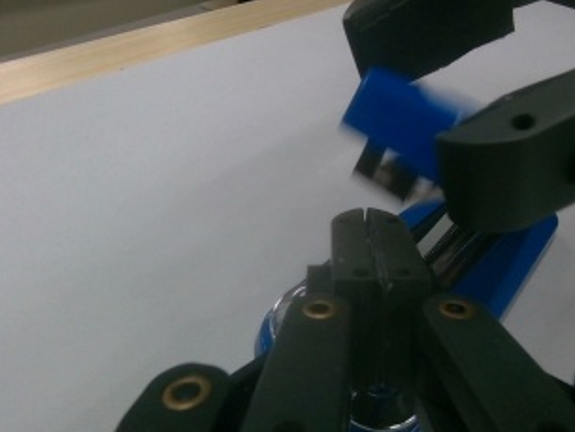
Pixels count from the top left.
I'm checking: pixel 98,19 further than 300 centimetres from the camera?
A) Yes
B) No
B
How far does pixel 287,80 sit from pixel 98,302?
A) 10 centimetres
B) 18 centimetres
B
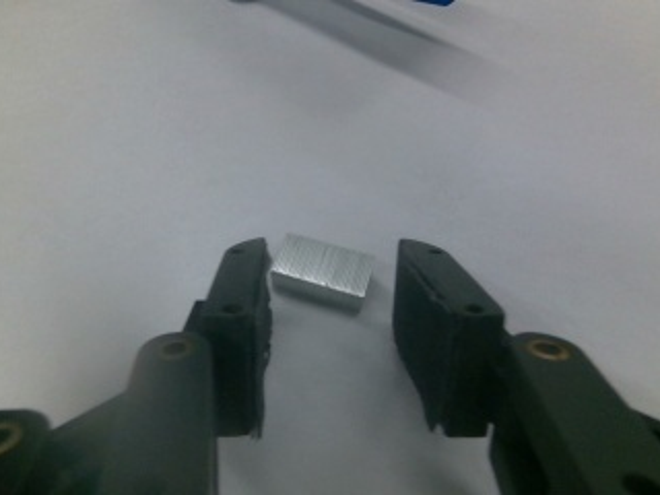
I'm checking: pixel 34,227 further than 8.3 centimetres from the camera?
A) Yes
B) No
A
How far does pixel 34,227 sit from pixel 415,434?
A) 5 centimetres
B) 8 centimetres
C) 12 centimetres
C
